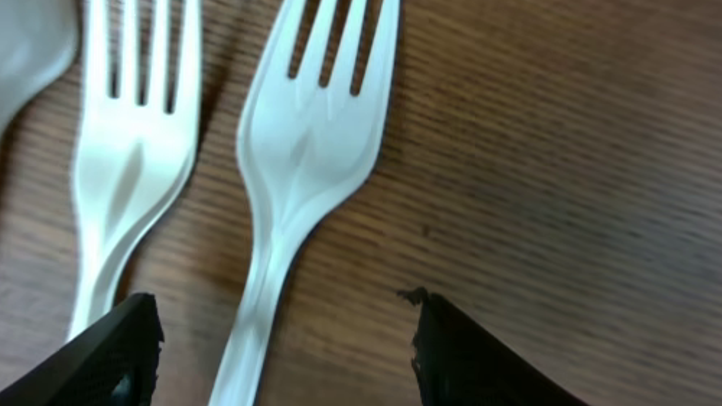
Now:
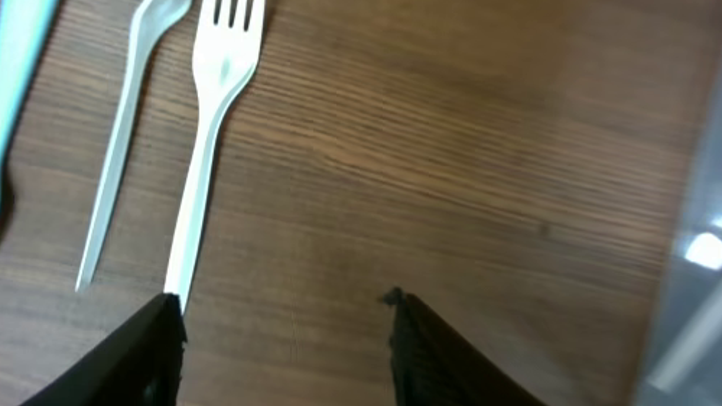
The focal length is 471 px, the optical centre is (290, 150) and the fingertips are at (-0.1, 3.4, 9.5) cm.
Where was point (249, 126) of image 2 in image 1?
[176, 272]
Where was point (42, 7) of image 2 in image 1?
out of view
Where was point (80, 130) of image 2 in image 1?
out of view
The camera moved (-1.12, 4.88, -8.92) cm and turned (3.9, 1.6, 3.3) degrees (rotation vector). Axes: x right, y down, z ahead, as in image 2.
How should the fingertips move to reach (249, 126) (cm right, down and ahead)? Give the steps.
In image 1: (176, 272)
Lens distortion: small
Corrected for the turn = (176, 272) rotated by (-3.9, -1.6, -3.3) degrees = (168, 315)
Disparity in y = 315 - 126 = 189 px
Pixels from centre = 315 - 150 = 165 px
Depth = (focal length * move down - pixels from centre * move ahead) / disparity = (471 * 4.88 - 165 * (-8.92)) / 189 = (2298.48 - (-1471.8)) / 189 = 3770.28 / 189 = 19.9 cm
Right of the camera = (x - centre x) * depth / focal length = (249 - 290) * 19.9 / 471 = -1.7 cm
Down from the camera = (y - centre y) * depth / focal length = (126 - 150) * 19.9 / 471 = -1.0 cm
From the fingertips = (right, down, depth) - fingertips = (-1.7, -1.0, 19.9) - (-0.1, 3.4, 9.5) = (-1.6, -4.4, 10.4) cm
Between the fingers? no
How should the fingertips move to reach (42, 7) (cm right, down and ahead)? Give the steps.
In image 1: out of view, so can't triangulate
Depth by eye: about 19.0 cm
Right of the camera = (x - centre x) * depth / focal length = (42 - 290) * 19.0 / 471 = -10.0 cm
Down from the camera = (y - centre y) * depth / focal length = (7 - 150) * 19.0 / 471 = -5.8 cm
From the fingertips = (right, down, depth) - fingertips = (-10.0, -5.8, 19.0) - (-0.1, 3.4, 9.5) = (-9.9, -9.2, 9.5) cm
Between the fingers? no
